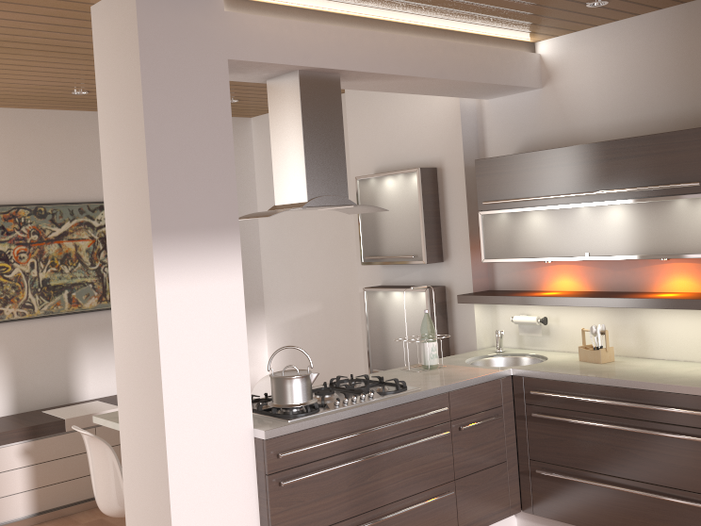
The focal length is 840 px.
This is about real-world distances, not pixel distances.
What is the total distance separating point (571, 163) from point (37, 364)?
12.6ft

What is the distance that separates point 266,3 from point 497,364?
251cm

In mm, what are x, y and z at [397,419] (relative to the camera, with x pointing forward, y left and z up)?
(3892, -214, -717)

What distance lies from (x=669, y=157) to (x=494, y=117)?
1361 mm

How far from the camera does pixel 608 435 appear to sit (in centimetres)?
404

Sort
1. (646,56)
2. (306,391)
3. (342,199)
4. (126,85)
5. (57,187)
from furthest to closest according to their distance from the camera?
1. (57,187)
2. (646,56)
3. (342,199)
4. (306,391)
5. (126,85)

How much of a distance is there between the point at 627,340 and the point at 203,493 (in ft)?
8.06

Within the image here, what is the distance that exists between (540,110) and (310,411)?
2.32m

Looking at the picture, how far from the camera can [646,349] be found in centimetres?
447

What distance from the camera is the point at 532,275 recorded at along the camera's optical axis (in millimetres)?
4978

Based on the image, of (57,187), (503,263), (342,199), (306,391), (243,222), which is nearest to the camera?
(306,391)

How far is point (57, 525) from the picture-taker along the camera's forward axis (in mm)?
5196

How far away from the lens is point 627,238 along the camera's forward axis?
13.6ft

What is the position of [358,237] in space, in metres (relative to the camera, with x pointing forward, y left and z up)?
(5.89, -0.06, 0.18)

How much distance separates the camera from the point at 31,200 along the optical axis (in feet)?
19.0

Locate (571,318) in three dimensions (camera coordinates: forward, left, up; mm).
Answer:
(4802, -1256, -311)

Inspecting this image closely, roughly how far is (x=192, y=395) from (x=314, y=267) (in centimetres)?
331

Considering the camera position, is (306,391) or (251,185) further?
(251,185)

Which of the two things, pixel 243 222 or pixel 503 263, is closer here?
pixel 503 263

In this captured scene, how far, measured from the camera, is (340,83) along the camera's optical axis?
390 centimetres

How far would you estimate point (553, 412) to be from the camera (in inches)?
168

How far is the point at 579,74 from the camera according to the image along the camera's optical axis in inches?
182
